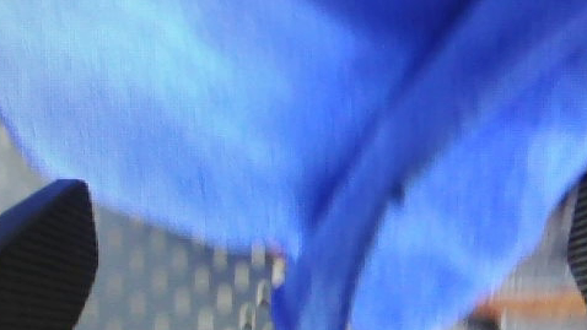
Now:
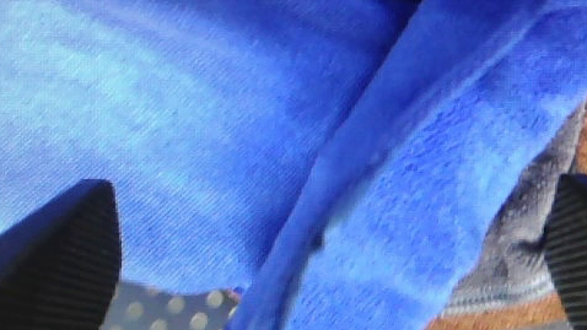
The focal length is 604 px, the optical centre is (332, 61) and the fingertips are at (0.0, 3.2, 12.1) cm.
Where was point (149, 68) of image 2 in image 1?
[213, 11]
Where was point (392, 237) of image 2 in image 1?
[455, 209]
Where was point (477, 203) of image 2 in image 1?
[546, 178]
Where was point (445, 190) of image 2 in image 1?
[515, 164]
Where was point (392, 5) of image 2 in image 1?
out of view
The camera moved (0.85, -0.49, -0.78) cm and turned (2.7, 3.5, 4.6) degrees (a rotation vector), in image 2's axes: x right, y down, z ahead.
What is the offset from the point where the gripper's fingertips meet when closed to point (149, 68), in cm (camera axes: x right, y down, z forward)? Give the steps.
Same point in image 1: (213, 11)
Lens distortion: small
Without the rotation = (213, 11) rotated by (-2.7, -3.5, -4.6) degrees = (172, 50)
Disparity in x = 172 - 149 = 23 px
Pixels from centre = 172 - 332 = -160 px
Depth = (focal length * move right - pixels from centre * move ahead) / disparity = (604 * 0.85 - (-160) * (-0.78)) / 23 = (513.4 - 124.8) / 23 = 388.6 / 23 = 16.9 cm
Right of the camera = (x - centre x) * depth / focal length = (149 - 332) * 16.9 / 604 = -5.1 cm
Down from the camera = (y - centre y) * depth / focal length = (68 - 61) * 16.9 / 604 = 0.2 cm
Offset = (right, down, depth) - fingertips = (-5.1, 0.2, 16.9) - (0.0, 3.2, 12.1) = (-5.1, -3.0, 4.8) cm
If I closed now, would that point be between the fingertips? no
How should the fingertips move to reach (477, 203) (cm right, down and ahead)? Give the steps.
Same point in image 1: (546, 178)
Lens distortion: small
Without the rotation = (546, 178) rotated by (-2.7, -3.5, -4.6) degrees = (517, 189)
Disparity in x = 517 - 477 = 40 px
Pixels from centre = 517 - 332 = 185 px
Depth = (focal length * move right - pixels from centre * move ahead) / disparity = (604 * 0.85 - 185 * (-0.78)) / 40 = (513.4 - (-144.3)) / 40 = 657.7 / 40 = 16.4 cm
Right of the camera = (x - centre x) * depth / focal length = (477 - 332) * 16.4 / 604 = 3.9 cm
Down from the camera = (y - centre y) * depth / focal length = (203 - 61) * 16.4 / 604 = 3.9 cm
Offset = (right, down, depth) - fingertips = (3.9, 3.9, 16.4) - (0.0, 3.2, 12.1) = (3.9, 0.7, 4.3) cm
If I closed now, would that point be between the fingertips? no
